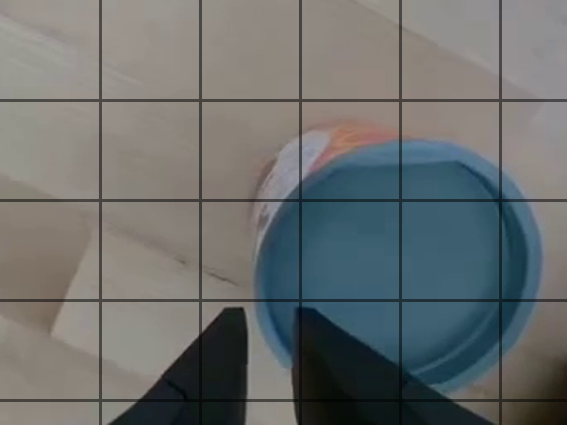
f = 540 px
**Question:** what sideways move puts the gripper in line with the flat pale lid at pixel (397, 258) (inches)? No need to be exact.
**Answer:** Right 1 inch

